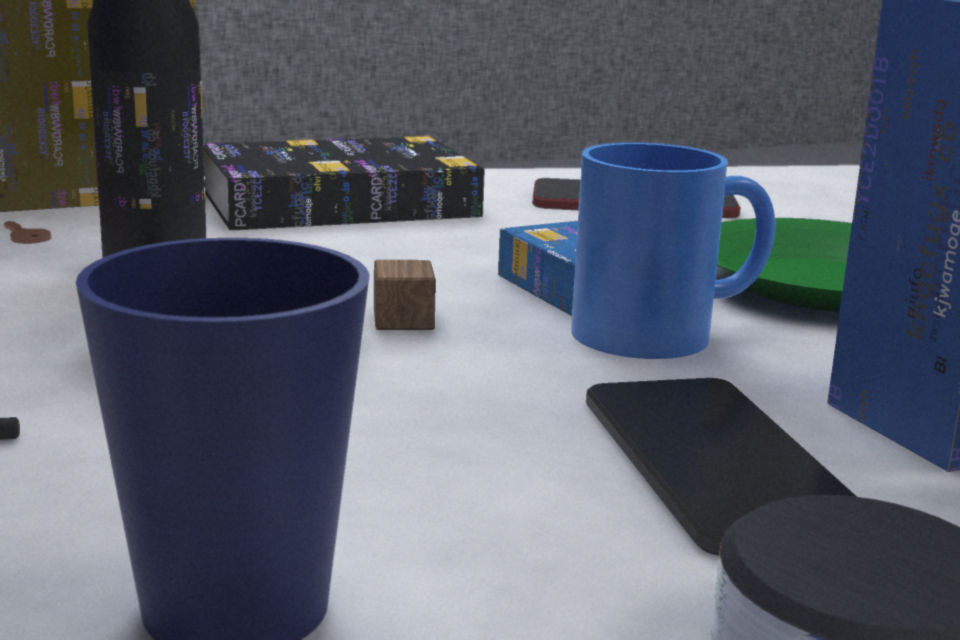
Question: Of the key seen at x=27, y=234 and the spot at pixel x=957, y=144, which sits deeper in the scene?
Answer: The key seen at x=27, y=234.

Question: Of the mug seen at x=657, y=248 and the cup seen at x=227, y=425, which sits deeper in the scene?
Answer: The mug.

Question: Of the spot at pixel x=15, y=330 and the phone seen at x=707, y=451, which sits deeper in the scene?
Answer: The spot at pixel x=15, y=330.

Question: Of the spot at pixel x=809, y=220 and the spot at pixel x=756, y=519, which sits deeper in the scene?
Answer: The spot at pixel x=809, y=220.

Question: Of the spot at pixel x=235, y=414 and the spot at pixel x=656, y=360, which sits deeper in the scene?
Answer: The spot at pixel x=656, y=360.

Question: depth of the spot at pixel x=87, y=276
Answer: 13.5 inches.

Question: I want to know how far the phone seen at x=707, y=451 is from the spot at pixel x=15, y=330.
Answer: 13.6 inches.

